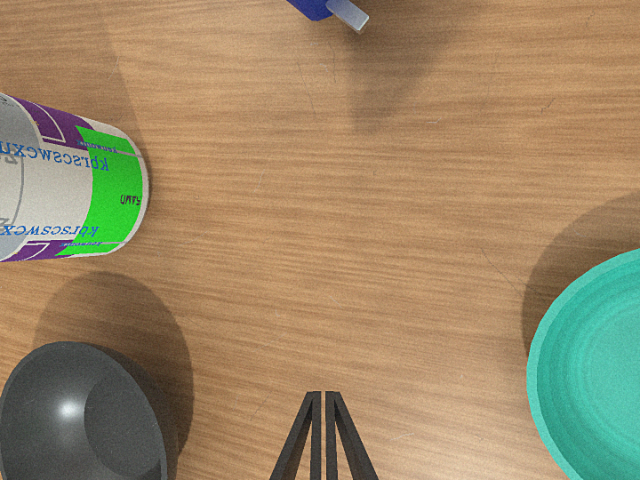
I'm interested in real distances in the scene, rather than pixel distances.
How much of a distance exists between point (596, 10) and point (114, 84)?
0.210m

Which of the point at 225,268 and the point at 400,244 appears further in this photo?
the point at 225,268

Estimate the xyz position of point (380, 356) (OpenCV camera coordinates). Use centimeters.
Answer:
(2.5, 4.8, 17.3)

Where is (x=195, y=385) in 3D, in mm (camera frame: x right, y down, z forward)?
(-59, 69, 202)

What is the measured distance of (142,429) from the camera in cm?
20.8

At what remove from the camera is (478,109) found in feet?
0.521

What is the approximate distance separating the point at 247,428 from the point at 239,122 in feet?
0.456

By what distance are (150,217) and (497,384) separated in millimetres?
170

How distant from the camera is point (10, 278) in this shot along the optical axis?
0.241m

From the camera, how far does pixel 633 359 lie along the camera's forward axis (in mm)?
141

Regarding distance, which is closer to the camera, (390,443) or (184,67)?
(390,443)

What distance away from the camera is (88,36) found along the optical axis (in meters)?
0.219

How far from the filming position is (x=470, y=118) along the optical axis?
16.0 centimetres

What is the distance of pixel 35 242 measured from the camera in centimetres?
16.1

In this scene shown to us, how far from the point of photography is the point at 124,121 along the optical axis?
8.37 inches

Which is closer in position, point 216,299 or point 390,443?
point 390,443

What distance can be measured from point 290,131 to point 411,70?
5.5cm

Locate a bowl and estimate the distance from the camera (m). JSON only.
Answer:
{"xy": [84, 418], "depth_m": 0.220}
